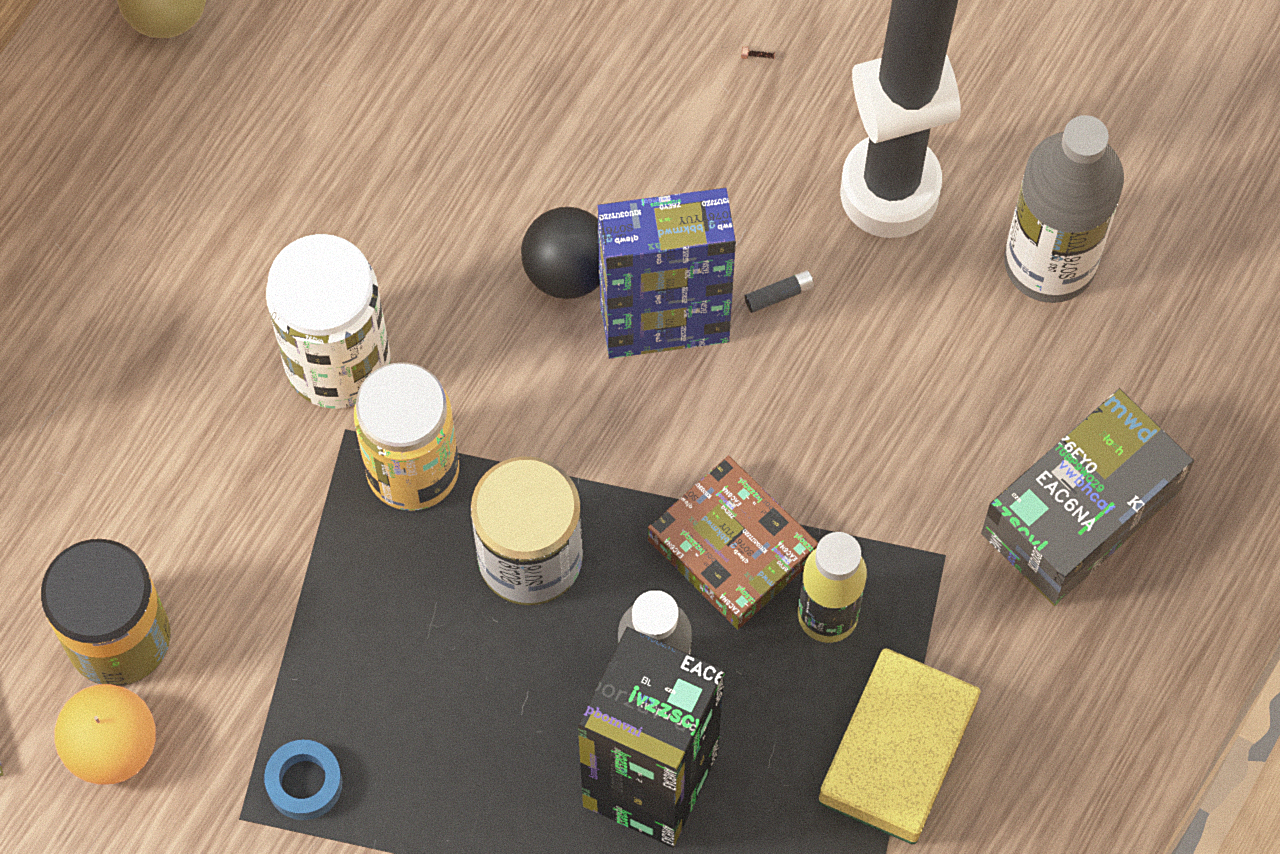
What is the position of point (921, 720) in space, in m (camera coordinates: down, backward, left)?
(0.201, -2.303, -0.193)

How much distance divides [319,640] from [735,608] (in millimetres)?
293

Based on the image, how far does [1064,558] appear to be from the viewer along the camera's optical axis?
7.587ft

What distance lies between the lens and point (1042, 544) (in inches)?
91.19

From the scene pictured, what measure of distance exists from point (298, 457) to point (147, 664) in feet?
0.623

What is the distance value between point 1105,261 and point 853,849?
481 mm

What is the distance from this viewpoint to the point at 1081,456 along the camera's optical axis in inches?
92.09

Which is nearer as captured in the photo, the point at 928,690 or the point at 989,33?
the point at 928,690

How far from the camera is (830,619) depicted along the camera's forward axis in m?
2.308

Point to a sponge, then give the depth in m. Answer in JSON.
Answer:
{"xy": [899, 746], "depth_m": 2.297}

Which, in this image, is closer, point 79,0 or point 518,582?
point 518,582

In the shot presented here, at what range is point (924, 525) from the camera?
239.1cm

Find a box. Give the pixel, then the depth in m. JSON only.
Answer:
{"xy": [650, 736], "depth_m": 2.120}

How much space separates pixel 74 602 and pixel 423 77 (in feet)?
1.672

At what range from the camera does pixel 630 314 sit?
2.363 m

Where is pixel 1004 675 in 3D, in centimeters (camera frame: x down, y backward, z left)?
(17.4, -235.1, -25.5)

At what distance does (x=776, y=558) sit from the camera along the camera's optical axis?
2349mm

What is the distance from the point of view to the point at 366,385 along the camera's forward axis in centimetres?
228.7
